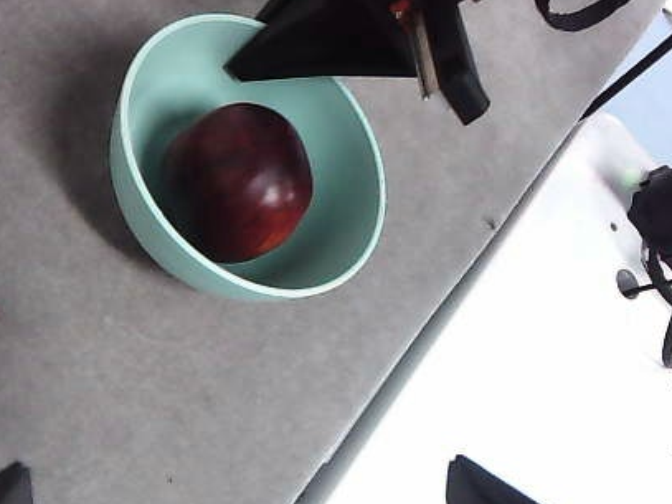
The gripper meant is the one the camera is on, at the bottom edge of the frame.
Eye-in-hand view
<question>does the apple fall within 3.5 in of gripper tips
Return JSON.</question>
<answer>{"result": false}</answer>
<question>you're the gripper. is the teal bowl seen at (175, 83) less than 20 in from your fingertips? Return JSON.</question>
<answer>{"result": true}</answer>
